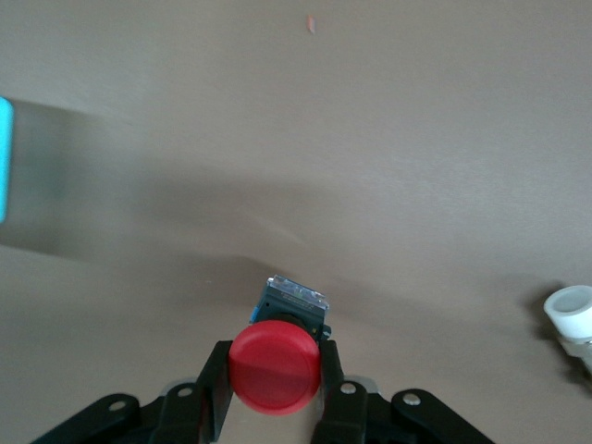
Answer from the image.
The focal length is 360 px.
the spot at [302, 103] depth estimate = 10.0 inches.
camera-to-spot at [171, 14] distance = 9.8 inches.
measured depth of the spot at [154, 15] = 9.8 inches.
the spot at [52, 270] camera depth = 11.0 inches.
